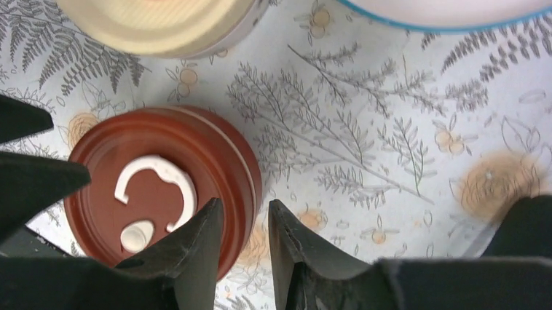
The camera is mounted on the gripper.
1. In a Cartesian frame with y pointing up over the image, would subtracting the y of the cream lid located at (171, 26) from the y of the red lid located at (180, 134) give a positive or negative number?
[A] positive [B] negative
[B] negative
2. If the cream lid located at (171, 26) slid sideways at a constant speed, which way, right or left, would get it out of the photo sooner?
[A] left [B] right
[A] left
3. Should a centred tool travel towards or away from the right side of the frame to grab the red lid located at (180, 134)?
[A] towards [B] away from
[B] away from
4. If the right half of the photo were blacked out, could you still see the red lid located at (180, 134)?
[A] yes [B] no
[A] yes
5. Imagine wiping the image blank with a sideways stroke beginning at the right border. Does the cream lid located at (171, 26) vanish ahead of the centre point?
[A] no [B] yes
[A] no
